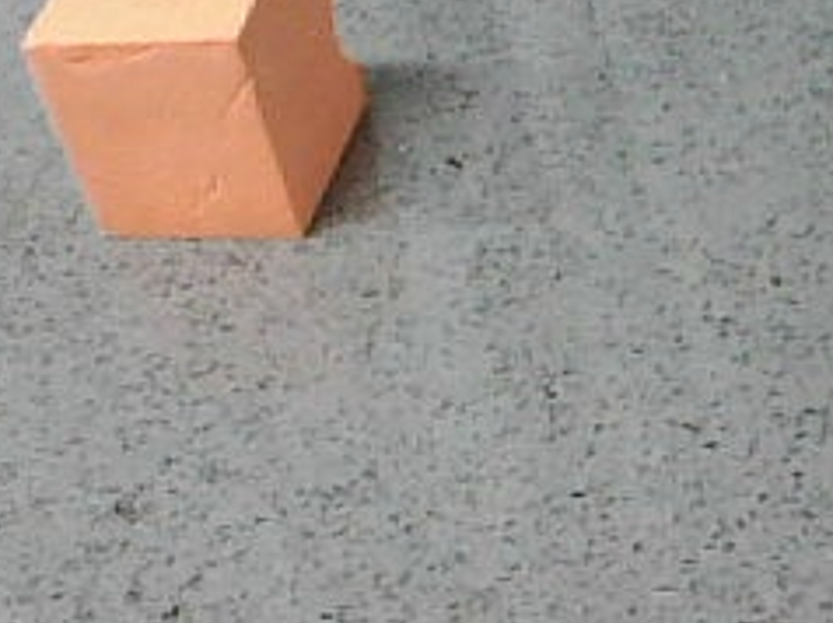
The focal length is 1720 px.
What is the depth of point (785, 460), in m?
0.360
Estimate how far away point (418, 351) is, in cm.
40.8
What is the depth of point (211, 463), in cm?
39.7
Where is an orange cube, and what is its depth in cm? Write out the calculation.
Pixel: (201, 82)
Endpoints: (39, 85), (353, 65)
Apparent size = √((353 − 39)² + (85 − 65)²) = 315 px
True size ≈ 8.4 cm
Depth = focal length × true size / apparent size = 1720 × 8.4 / 315 = 45.9 cm
